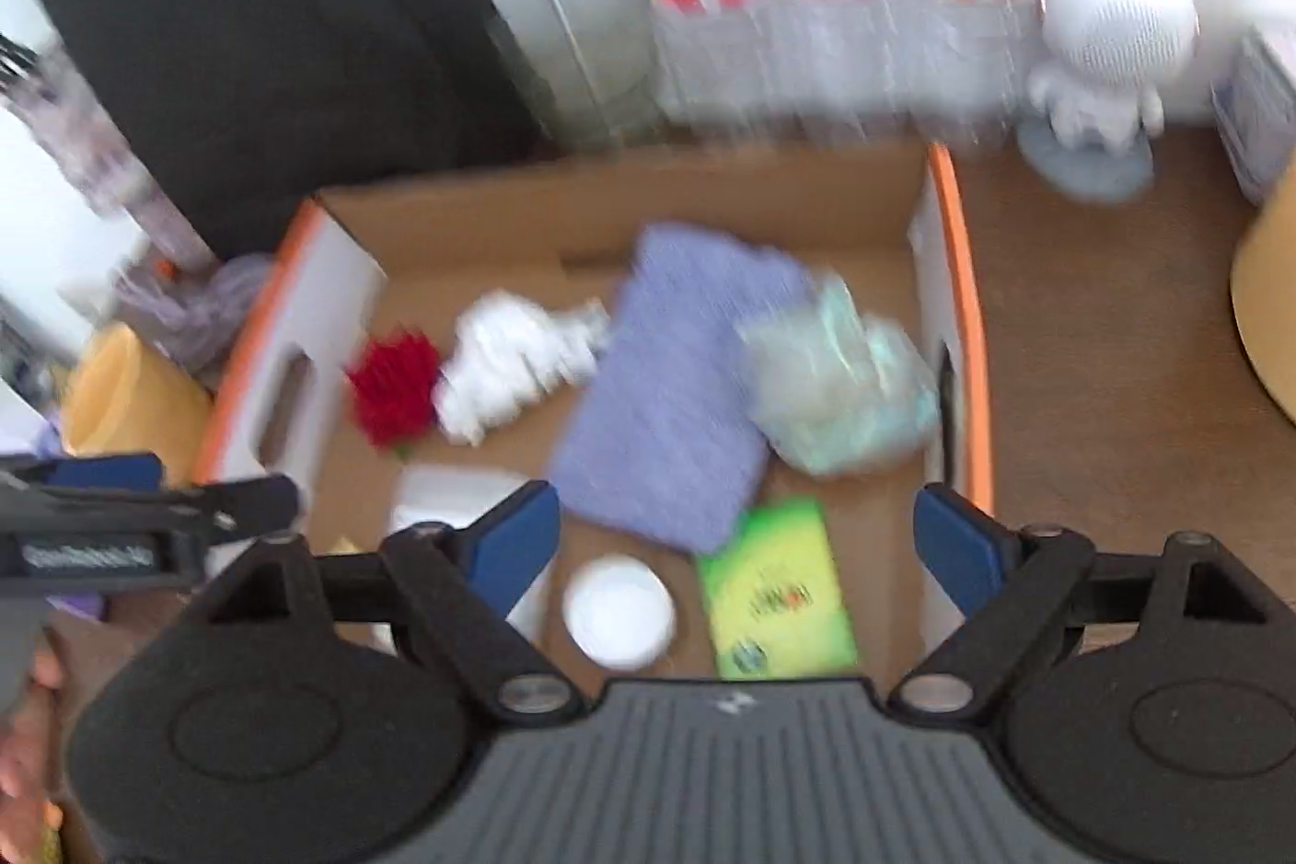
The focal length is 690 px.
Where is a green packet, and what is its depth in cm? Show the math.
Position in the image: (779, 589)
Edges: (704, 609), (840, 582)
Apparent size = sqrt((840 - 704)^2 + (609 - 582)^2) = 139 px
Actual size ≈ 4.9 cm
Distance = focal length * actual size / apparent size = 690 * 4.9 / 139 = 24.3 cm
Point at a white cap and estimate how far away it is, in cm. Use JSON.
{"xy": [619, 609], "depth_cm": 24.0}
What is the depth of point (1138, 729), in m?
0.045
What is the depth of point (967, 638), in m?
0.065
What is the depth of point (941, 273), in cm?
25.7
